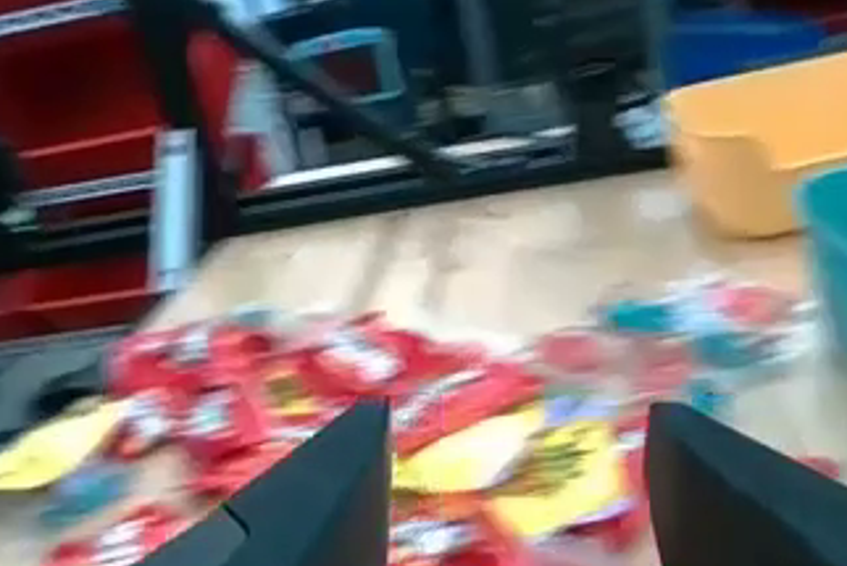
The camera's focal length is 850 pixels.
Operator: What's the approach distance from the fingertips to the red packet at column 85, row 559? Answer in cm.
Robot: 21.1
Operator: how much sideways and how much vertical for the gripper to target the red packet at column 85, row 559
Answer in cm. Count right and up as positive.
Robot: (-16.7, -18.8)
